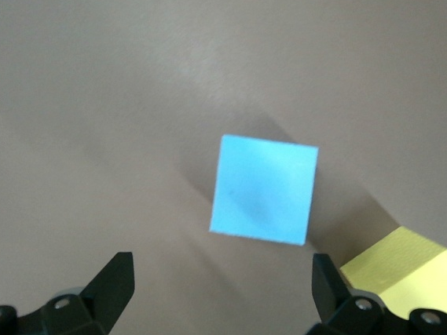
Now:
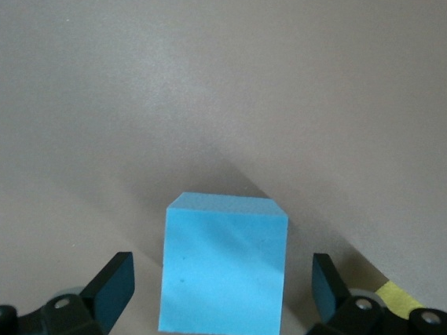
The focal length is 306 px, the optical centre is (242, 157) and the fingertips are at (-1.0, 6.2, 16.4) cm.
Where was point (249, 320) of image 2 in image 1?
[281, 229]
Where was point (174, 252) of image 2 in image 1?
[227, 174]
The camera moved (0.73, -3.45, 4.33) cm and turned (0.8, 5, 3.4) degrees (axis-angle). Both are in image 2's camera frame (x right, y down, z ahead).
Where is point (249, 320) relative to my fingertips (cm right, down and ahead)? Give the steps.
Match in image 1: (281, 229)
Lens distortion: small
Corrected for the turn = (281, 229) rotated by (-0.8, -5, -3.4) degrees = (258, 231)
Disparity in y = 231 - 320 = -89 px
Pixels from centre = 231 - 157 = 74 px
Depth = (focal length * move down - pixels from centre * move ahead) / disparity = (306 * (-3.45) - 74 * 4.33) / (-89) = (-1055.7 - 320.42) / (-89) = -1376.12 / (-89) = 15.5 cm
Right of the camera = (x - centre x) * depth / focal length = (249 - 242) * 15.5 / 306 = 0.4 cm
Down from the camera = (y - centre y) * depth / focal length = (320 - 157) * 15.5 / 306 = 8.3 cm
From the fingertips = (right, down, depth) - fingertips = (0.4, 8.3, 15.5) - (-1.0, 6.2, 16.4) = (1.4, 2.1, -0.9) cm
Between the fingers? no
